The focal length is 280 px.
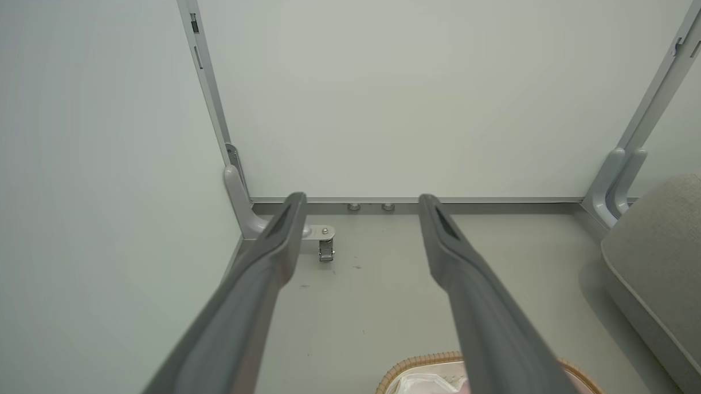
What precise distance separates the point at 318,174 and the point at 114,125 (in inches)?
17.75

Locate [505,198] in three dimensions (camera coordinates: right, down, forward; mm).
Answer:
(426, 3, 756)

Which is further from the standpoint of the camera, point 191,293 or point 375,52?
point 375,52

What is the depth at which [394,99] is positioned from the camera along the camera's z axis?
22.90 inches

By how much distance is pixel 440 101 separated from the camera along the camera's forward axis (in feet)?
1.93

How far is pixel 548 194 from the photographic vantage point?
2.464 ft

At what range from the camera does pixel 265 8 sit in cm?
47.4

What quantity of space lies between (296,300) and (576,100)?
0.75 metres

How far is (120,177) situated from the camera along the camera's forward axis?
291 mm

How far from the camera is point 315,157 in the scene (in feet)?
2.19

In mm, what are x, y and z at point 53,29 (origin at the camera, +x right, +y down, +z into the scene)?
(-239, -134, 206)

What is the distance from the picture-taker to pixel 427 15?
1.590 feet

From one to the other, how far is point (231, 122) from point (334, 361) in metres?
0.53

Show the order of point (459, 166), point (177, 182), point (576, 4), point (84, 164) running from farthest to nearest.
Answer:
point (459, 166), point (576, 4), point (177, 182), point (84, 164)

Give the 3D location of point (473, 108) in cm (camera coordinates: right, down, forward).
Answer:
(27.1, -19.5, 59.8)

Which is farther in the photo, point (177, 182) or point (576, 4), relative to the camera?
point (576, 4)

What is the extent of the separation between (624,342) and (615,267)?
0.509ft

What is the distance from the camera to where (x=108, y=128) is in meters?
0.27

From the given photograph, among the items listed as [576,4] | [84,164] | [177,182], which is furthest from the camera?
[576,4]

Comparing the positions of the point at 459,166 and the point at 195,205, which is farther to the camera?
the point at 459,166

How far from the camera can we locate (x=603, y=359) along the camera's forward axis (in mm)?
498

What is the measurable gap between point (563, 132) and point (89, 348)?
0.89m

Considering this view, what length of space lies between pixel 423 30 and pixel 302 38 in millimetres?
224
